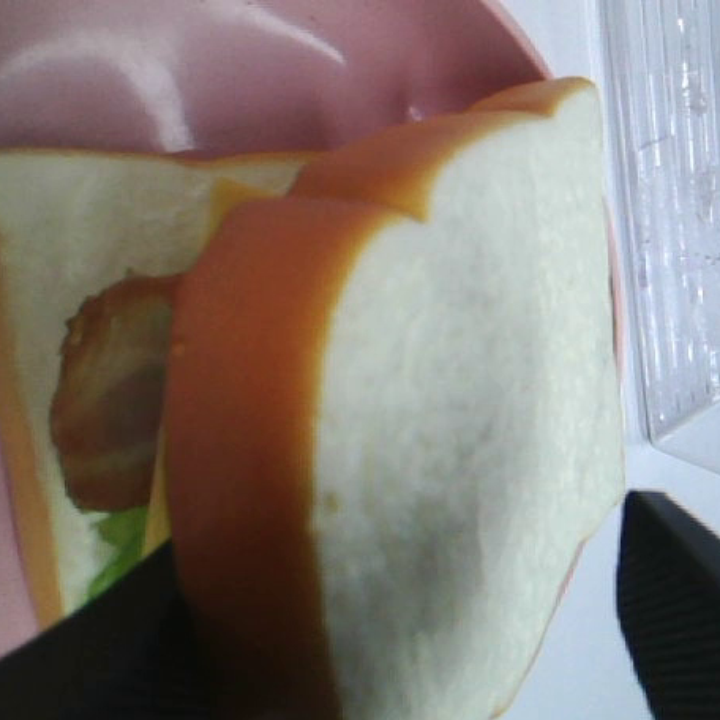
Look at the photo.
tool tip to the pink plate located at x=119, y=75 along axis: 58 millimetres
distance from fingertips to the bread slice located at x=393, y=425: 43 millimetres
Cam-frame TCP up/down to face the pink plate: Up
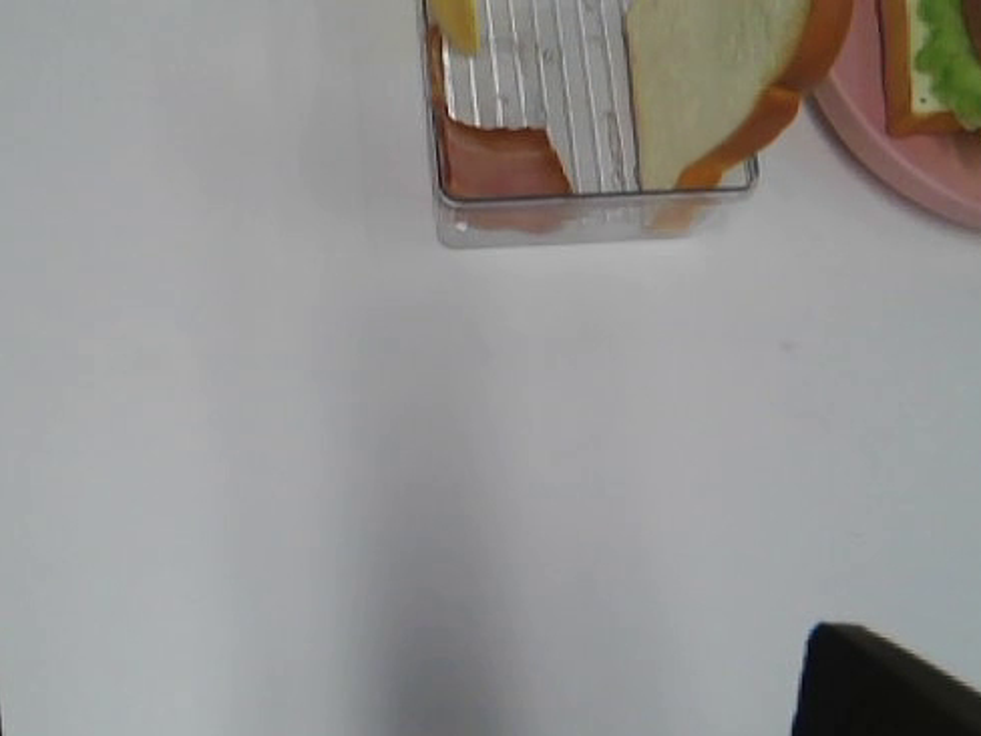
tool tip to the bread slice located at x=724, y=69 along axis: 307 millimetres
Cam-frame TCP up/down to face the bread slice located at x=724, y=69: Up
